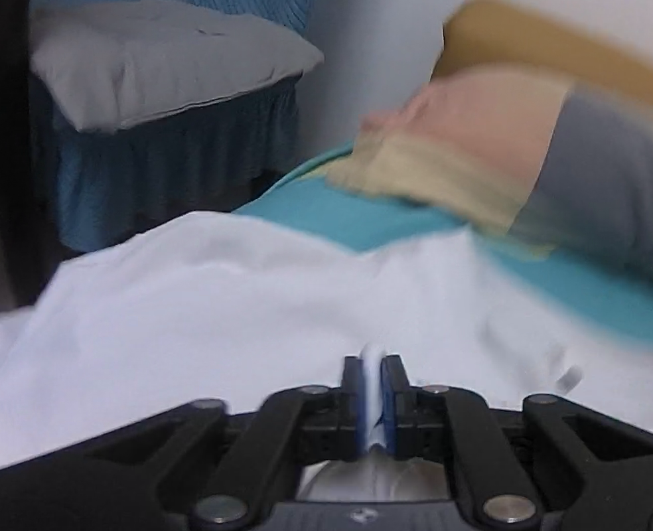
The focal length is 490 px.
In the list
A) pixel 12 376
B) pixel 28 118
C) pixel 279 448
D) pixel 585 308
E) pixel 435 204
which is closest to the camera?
pixel 279 448

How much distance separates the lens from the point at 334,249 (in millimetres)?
262

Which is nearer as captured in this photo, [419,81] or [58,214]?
[58,214]

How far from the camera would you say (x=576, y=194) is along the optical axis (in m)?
0.35

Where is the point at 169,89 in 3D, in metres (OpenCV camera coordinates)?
(-0.187, -0.204, 0.533)

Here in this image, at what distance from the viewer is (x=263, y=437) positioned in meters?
0.08

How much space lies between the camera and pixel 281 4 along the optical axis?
699 millimetres

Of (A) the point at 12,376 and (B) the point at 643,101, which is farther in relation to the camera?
(B) the point at 643,101

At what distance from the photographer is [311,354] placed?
0.21 metres

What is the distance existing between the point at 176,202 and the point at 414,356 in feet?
1.86

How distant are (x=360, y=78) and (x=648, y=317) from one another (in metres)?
0.74

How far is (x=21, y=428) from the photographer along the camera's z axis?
6.48 inches

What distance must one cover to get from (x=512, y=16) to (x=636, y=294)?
19.20 inches

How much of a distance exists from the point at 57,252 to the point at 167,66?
31.0 cm

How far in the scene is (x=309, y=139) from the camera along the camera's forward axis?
3.352 ft

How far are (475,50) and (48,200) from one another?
0.63 meters

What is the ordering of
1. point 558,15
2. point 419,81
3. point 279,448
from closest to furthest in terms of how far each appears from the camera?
point 279,448
point 558,15
point 419,81

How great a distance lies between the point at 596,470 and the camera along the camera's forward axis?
0.06 meters

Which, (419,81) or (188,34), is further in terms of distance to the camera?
(419,81)

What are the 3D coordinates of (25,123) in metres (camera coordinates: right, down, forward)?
(-0.363, -0.164, 0.492)

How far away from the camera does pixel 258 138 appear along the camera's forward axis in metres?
0.77

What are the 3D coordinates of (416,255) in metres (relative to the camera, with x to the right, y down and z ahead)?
(0.050, -0.005, 0.270)

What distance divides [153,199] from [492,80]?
1.572 feet
